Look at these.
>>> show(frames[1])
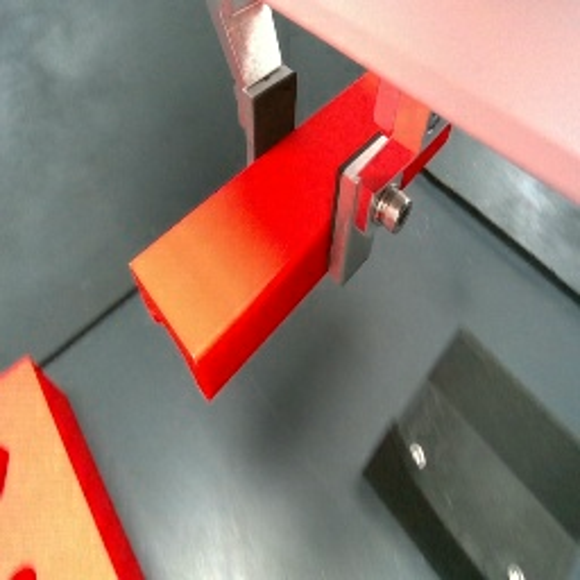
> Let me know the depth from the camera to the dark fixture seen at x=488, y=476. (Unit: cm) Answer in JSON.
{"value_cm": 24.5}
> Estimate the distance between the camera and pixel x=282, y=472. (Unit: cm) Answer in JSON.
{"value_cm": 25.3}
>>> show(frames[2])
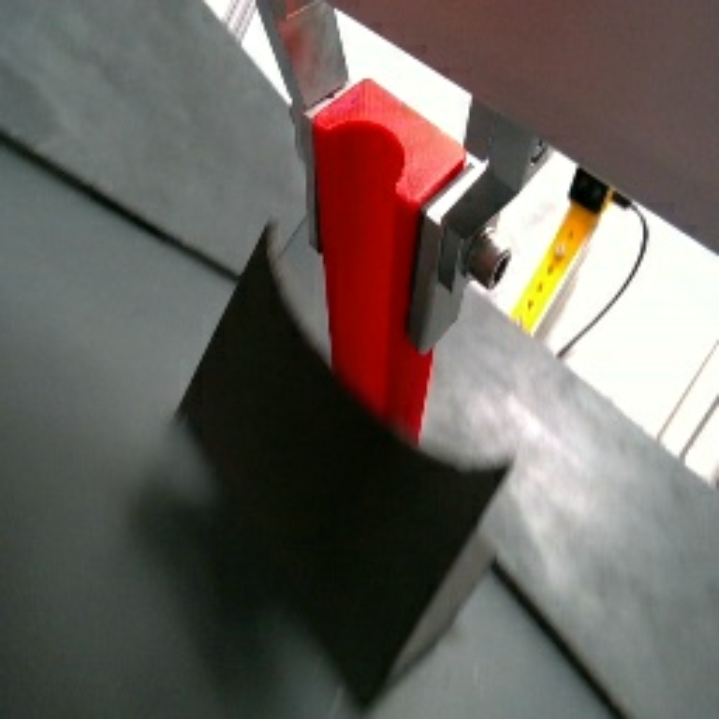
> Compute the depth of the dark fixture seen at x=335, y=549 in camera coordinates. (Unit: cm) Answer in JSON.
{"value_cm": 14.6}
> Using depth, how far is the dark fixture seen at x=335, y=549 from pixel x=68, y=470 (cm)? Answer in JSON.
{"value_cm": 8.2}
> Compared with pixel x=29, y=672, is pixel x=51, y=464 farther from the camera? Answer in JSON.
{"value": true}
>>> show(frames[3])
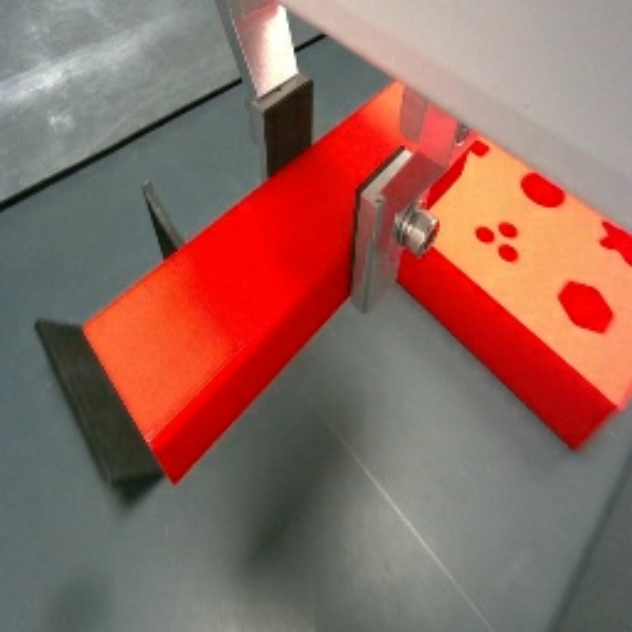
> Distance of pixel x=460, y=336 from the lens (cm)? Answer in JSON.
{"value_cm": 30.8}
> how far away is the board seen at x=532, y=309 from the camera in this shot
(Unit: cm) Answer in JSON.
{"value_cm": 26.3}
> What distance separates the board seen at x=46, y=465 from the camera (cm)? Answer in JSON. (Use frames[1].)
{"value_cm": 20.4}
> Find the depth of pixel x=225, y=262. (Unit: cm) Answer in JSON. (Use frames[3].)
{"value_cm": 13.1}
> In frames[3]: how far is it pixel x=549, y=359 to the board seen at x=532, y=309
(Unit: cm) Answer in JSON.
{"value_cm": 2.7}
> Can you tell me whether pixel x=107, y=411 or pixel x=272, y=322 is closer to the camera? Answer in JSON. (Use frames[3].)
{"value": "pixel x=272, y=322"}
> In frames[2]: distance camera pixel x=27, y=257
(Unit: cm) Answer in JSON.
{"value_cm": 19.9}
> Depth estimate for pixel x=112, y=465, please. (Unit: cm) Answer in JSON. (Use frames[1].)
{"value_cm": 25.3}
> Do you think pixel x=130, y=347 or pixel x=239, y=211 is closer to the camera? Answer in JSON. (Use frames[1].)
{"value": "pixel x=239, y=211"}
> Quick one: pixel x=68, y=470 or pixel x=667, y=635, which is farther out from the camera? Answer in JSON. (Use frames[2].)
{"value": "pixel x=667, y=635"}
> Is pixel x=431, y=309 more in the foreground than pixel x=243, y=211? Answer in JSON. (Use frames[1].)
{"value": false}
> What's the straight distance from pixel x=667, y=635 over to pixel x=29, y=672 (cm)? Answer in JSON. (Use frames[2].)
{"value_cm": 37.7}
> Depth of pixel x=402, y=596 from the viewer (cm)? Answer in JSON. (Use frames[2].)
{"value_cm": 13.3}
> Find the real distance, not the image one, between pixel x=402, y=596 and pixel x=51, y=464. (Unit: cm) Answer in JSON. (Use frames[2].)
{"value_cm": 10.5}
